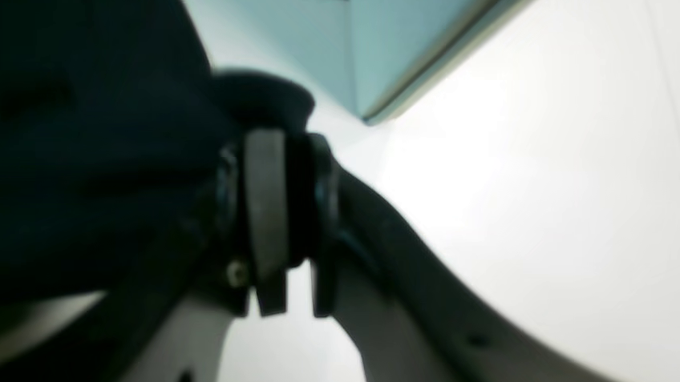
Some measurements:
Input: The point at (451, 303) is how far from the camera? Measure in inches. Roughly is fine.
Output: about 3 inches
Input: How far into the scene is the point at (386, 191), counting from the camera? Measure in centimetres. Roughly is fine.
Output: about 31 centimetres
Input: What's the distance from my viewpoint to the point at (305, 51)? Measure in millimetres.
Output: about 312 millimetres
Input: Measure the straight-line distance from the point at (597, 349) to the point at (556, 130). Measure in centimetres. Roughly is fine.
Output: about 17 centimetres
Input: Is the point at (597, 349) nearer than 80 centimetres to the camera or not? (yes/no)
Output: yes
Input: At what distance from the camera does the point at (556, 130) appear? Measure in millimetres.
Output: about 372 millimetres
